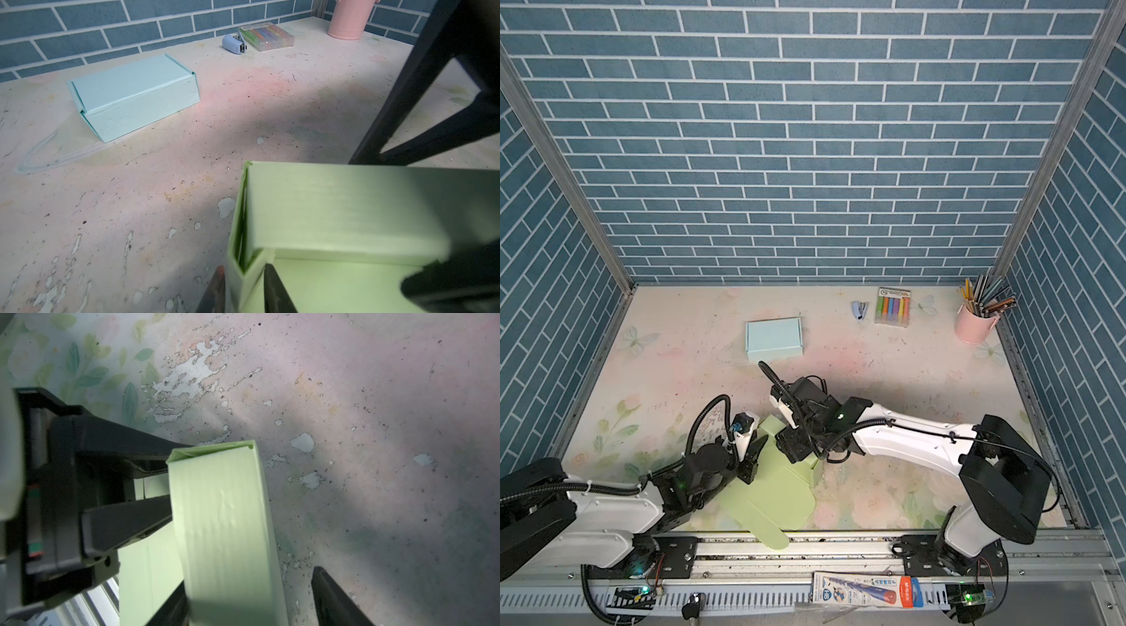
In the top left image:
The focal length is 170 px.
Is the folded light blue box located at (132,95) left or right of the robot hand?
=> Left.
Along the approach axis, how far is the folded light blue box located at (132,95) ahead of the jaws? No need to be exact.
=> 0.19 metres.
